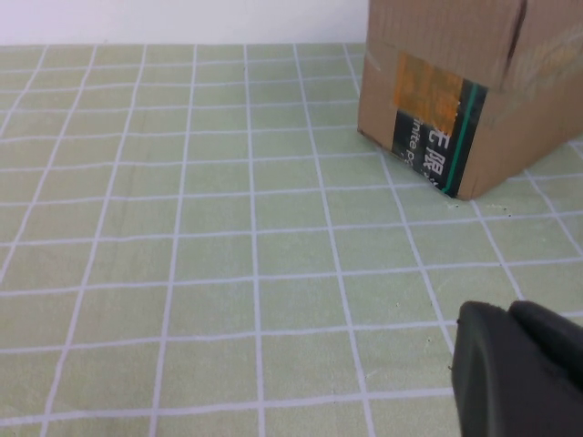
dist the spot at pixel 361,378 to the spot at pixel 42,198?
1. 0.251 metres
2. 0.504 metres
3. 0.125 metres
1. 0.251 metres

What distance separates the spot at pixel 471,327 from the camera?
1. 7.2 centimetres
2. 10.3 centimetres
2. 10.3 centimetres

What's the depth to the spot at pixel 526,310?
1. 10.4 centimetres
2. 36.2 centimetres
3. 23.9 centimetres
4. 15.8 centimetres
1. 10.4 centimetres

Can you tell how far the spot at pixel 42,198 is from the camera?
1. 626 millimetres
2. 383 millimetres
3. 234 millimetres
2. 383 millimetres

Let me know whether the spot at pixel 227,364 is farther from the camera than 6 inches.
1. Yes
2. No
1. Yes

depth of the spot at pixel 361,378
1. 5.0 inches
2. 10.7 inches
2. 10.7 inches

